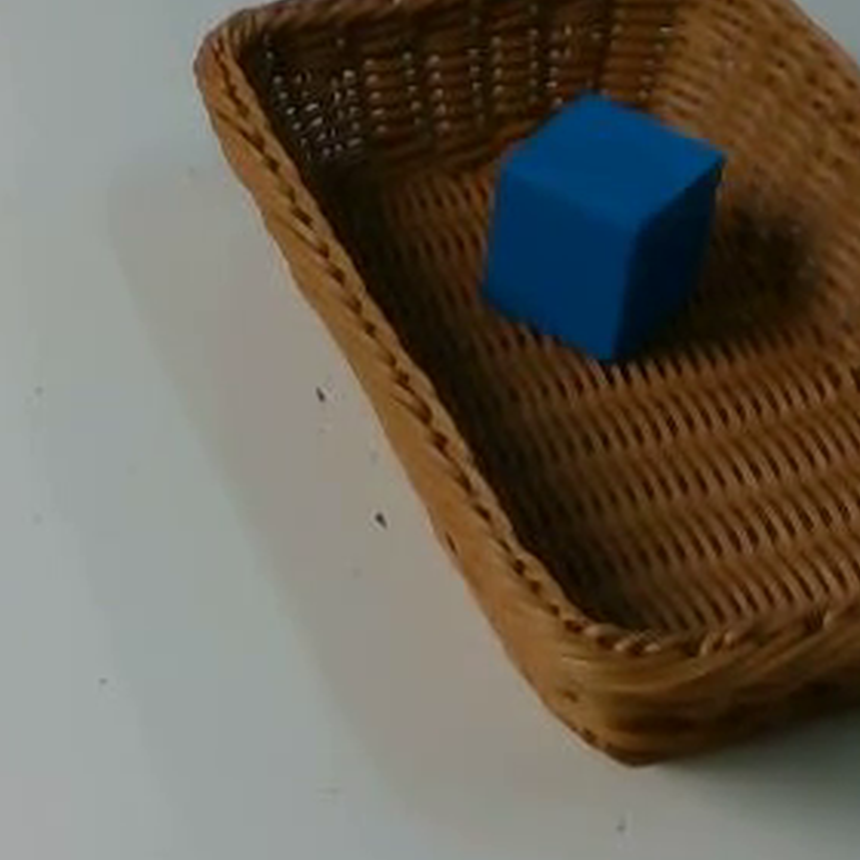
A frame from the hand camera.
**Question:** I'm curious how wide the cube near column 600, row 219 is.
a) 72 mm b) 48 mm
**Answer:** a

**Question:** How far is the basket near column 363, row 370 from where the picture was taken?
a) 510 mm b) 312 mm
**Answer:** a

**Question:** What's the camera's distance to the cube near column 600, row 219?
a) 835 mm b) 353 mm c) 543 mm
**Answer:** c

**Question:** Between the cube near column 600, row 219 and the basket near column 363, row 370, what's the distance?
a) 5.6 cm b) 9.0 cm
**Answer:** b

